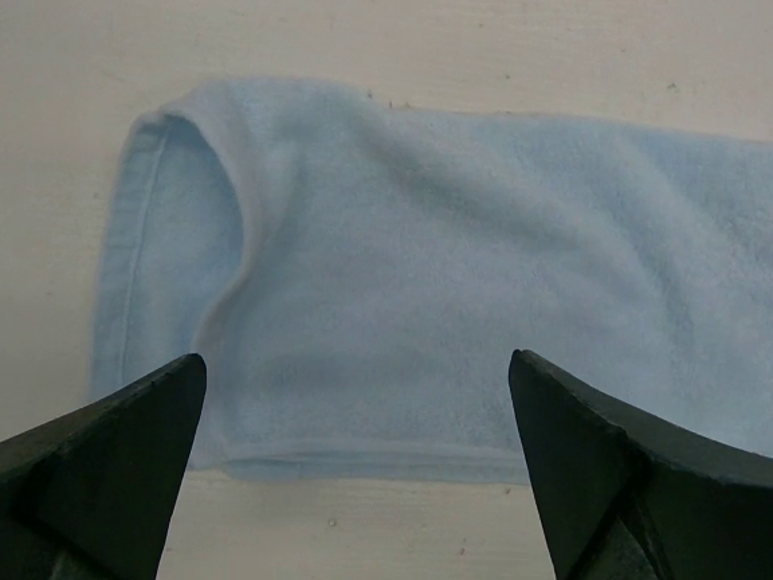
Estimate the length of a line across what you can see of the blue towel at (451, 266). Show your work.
Physical size: about 17.5 cm
Opposite edges: (449, 480), (454, 115)
Apparent size = sqrt((454 - 449)^2 + (480 - 115)^2) = 365 px
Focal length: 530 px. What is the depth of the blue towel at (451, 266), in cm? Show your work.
Distance from the camera = focal length * physical size / apparent size = 530 * 17.5 / 365 = 25.4 cm
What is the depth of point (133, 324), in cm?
23.1
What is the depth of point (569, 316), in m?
0.256
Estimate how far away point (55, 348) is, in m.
0.228
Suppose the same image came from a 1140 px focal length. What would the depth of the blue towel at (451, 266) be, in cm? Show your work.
Distance from the camera = focal length * physical size / apparent size = 1140 * 17.5 / 365 = 54.7 cm
